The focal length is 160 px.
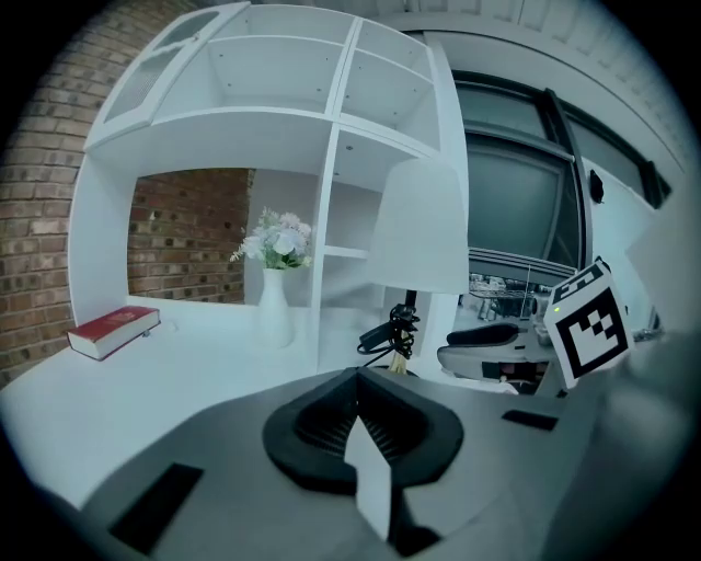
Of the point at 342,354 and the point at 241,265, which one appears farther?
the point at 241,265

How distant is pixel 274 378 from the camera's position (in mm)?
277

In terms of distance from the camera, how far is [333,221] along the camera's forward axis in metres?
0.556

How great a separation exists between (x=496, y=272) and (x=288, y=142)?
99.0 cm

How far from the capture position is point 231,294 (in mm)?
854

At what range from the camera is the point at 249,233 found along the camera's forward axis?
0.888 m

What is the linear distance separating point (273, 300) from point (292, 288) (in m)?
0.236

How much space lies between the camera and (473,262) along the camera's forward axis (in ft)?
2.368

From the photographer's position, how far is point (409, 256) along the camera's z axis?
0.174 metres

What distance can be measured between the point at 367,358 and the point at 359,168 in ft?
1.555

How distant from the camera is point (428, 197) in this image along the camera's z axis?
169mm

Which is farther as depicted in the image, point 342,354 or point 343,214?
point 343,214

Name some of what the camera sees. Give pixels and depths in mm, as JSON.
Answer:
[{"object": "lamp", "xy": [416, 230], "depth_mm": 173}]

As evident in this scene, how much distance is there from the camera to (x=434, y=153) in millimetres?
305

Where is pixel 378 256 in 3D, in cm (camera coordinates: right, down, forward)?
(3.1, -3.1, 19.9)

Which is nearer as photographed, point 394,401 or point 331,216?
point 394,401

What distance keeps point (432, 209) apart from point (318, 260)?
0.182 metres

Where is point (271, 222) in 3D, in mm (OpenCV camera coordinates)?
(-185, -135, 340)
